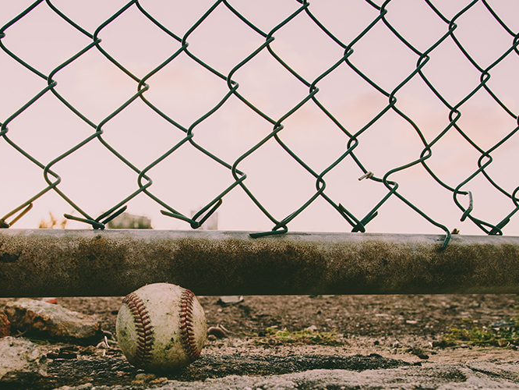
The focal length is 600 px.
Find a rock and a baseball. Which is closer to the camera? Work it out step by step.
Rock: at (51, 321), depth ~ 65.4 cm
Baseball: at (161, 327), depth ~ 47.2 cm
Comparison: 47.2 < 65.4
Answer: baseball
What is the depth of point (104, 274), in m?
0.423
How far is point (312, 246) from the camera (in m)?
0.446
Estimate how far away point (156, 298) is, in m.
0.475
